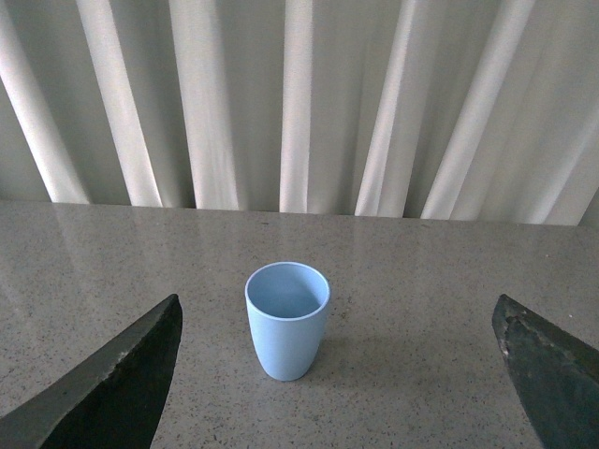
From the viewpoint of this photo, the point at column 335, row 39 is 51.2 cm away.
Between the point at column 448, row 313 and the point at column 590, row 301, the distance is 20.8 cm.
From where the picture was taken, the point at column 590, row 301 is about 50.5 cm away.
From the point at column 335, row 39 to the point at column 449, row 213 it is 35.6 cm.
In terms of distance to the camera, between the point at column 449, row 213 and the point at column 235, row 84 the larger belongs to the point at column 449, row 213.
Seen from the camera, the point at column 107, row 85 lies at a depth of 54.1 cm.
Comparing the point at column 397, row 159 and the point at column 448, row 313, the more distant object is the point at column 397, row 159.
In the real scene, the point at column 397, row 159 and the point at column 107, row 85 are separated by 45.2 cm, point to point.
